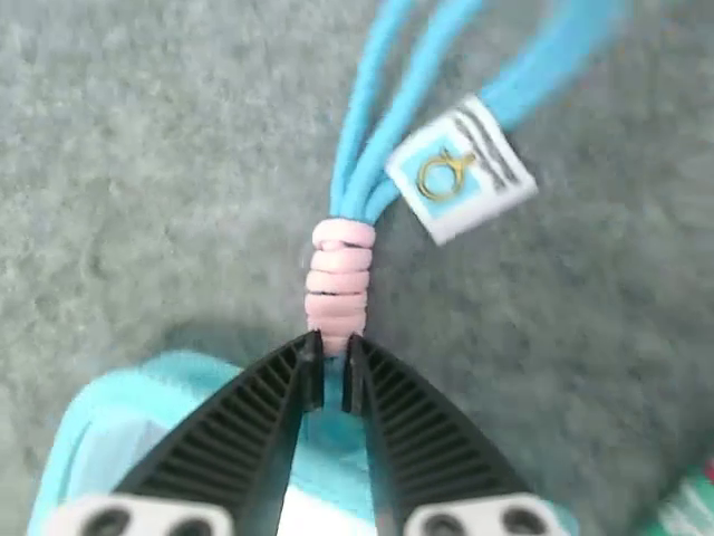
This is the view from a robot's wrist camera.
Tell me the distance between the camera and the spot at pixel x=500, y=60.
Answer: 5.1 inches
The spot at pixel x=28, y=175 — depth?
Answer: 6.0 inches
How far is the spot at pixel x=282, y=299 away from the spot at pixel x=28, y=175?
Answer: 3.4 inches
